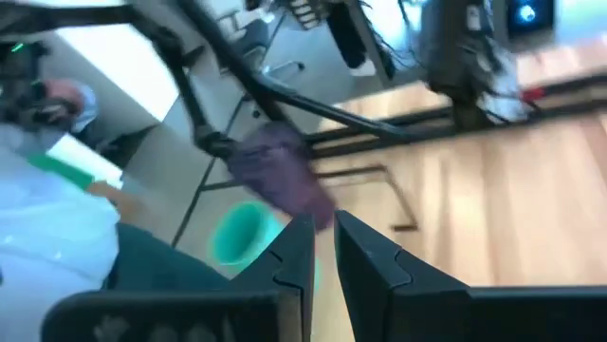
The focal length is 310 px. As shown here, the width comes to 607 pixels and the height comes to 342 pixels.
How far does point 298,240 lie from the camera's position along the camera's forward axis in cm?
7.9

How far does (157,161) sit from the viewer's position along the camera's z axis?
10.928 feet

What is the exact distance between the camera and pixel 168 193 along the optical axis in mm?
2807

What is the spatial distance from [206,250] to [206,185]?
0.66 m

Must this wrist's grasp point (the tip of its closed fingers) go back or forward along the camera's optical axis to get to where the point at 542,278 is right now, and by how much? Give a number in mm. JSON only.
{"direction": "forward", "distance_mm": 291}

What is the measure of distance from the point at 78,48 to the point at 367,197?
4089 mm

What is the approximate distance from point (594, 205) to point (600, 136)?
0.403 feet

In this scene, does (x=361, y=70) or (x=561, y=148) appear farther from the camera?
(x=361, y=70)

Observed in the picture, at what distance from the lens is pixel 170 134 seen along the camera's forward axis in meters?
3.62

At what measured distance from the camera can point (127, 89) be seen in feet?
12.53

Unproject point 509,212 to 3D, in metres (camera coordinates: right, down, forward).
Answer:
(0.316, 0.062, 0.466)

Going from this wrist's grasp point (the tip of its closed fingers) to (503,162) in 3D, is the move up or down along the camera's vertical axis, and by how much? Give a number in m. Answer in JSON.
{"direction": "up", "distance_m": 0.033}

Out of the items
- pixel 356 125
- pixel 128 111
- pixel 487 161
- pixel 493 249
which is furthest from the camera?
pixel 128 111

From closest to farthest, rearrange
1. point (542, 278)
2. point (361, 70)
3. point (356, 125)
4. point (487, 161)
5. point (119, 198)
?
point (542, 278) → point (487, 161) → point (356, 125) → point (361, 70) → point (119, 198)

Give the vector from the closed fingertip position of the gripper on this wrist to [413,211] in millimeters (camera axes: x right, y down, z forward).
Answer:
(187, 52, 441)

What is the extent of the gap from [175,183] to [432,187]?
8.758 feet

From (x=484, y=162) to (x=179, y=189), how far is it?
2.61m

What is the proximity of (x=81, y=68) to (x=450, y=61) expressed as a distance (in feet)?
14.16

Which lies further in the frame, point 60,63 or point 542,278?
point 60,63

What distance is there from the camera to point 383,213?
22.38 inches

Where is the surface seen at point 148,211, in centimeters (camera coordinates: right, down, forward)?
(-139.2, 36.1, 278.6)

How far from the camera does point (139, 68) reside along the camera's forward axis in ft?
13.05

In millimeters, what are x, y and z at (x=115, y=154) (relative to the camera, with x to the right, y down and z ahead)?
(-2560, -234, 4202)

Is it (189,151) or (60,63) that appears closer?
(189,151)

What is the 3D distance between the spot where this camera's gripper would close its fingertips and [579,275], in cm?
44.8

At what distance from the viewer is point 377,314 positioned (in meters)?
0.07

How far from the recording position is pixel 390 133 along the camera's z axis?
2.078ft
